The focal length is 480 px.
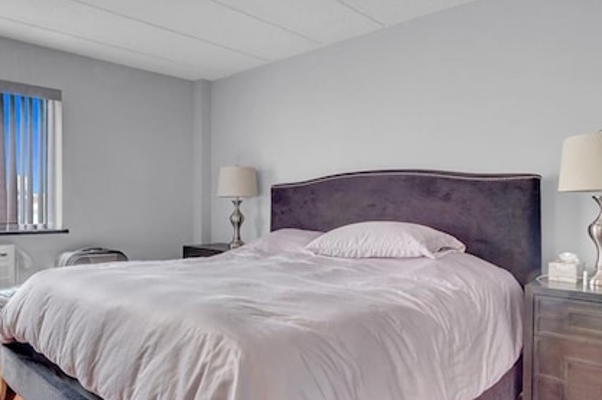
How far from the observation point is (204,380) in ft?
4.25

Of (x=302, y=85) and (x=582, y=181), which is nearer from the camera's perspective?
(x=582, y=181)

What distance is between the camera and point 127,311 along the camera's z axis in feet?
5.46

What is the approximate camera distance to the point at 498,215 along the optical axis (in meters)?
2.78

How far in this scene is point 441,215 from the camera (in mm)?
2991

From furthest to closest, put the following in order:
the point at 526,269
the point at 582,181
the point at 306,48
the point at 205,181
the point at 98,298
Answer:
the point at 205,181 → the point at 306,48 → the point at 526,269 → the point at 582,181 → the point at 98,298

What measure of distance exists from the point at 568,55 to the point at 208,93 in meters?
3.16

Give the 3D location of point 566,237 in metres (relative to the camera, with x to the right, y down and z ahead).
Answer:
(1.40, 0.20, 2.66)

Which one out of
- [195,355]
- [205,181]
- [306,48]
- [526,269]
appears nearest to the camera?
[195,355]

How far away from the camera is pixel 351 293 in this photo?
1900 millimetres

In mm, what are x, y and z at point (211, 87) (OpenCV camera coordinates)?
(-908, -1136, 4749)

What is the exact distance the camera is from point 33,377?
2.10m

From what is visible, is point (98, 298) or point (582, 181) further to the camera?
point (582, 181)

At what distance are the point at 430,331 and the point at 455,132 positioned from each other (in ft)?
5.39

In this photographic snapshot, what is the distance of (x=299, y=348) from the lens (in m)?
1.33

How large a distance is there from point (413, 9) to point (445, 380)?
2245 millimetres

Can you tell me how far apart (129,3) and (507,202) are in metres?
2.48

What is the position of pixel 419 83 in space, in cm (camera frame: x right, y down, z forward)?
(78, -78, 322)

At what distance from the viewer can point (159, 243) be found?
14.6 ft

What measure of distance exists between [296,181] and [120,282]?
7.10 ft

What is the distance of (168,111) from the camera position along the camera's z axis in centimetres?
448

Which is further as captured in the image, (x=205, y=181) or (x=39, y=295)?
(x=205, y=181)

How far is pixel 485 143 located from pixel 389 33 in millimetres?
1038
